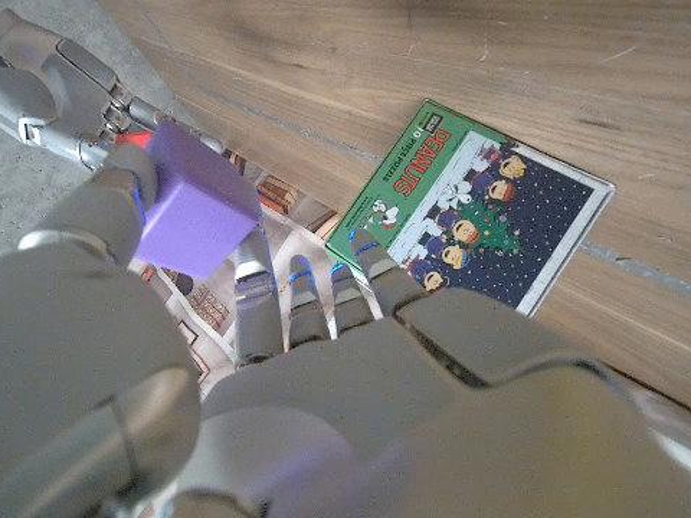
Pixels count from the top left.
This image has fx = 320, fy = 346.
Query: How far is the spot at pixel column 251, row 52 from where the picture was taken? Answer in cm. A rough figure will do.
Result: 42
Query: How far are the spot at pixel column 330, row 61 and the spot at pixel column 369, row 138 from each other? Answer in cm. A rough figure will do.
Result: 10
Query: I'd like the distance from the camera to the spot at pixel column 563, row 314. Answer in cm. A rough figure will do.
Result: 47
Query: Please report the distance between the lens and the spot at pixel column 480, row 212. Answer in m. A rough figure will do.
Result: 0.27
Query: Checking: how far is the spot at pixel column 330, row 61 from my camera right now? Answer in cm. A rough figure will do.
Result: 34
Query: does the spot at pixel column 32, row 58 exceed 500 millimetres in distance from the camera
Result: Nope
